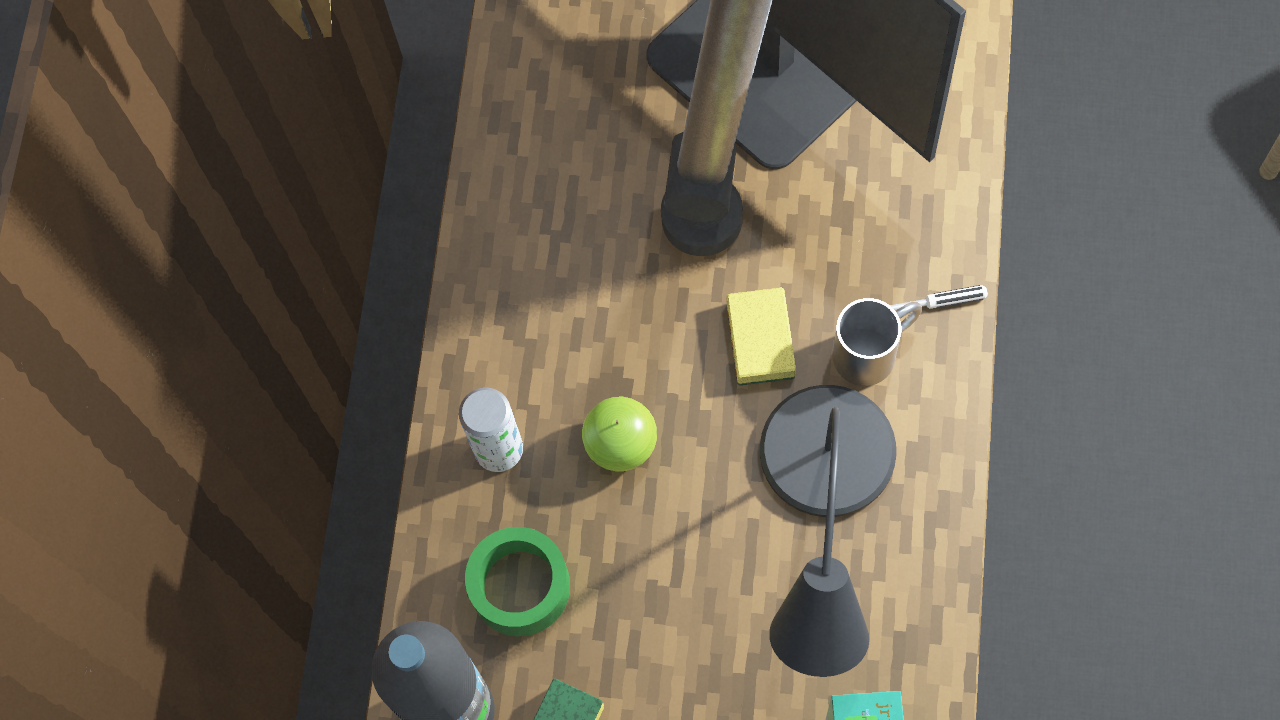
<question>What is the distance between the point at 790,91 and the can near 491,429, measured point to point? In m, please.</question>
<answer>About 0.55 meters</answer>
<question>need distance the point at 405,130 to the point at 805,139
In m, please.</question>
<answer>About 1.15 meters</answer>
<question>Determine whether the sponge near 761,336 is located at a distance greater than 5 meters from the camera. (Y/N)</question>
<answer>N</answer>
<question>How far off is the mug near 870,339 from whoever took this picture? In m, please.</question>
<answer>About 2.19 meters</answer>
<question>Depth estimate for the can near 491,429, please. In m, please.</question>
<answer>About 2.04 meters</answer>
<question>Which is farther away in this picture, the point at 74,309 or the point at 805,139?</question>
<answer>The point at 805,139</answer>
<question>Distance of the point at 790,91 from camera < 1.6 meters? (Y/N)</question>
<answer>N</answer>
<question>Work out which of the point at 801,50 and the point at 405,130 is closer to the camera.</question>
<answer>The point at 801,50</answer>
